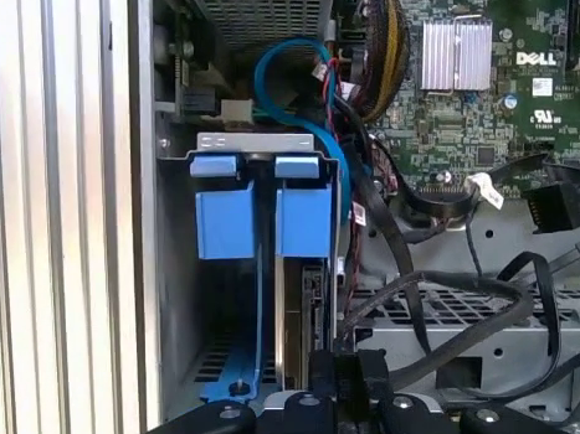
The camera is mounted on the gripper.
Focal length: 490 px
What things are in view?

Circuit board, cables, blue plastic tabs, metal case, gripper

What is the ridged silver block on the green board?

A heat sink

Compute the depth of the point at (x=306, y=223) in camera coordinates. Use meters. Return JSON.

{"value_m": 0.187}

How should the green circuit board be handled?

Turn the power off and hold it by the edges, without touching the chips or pressing on the parts.

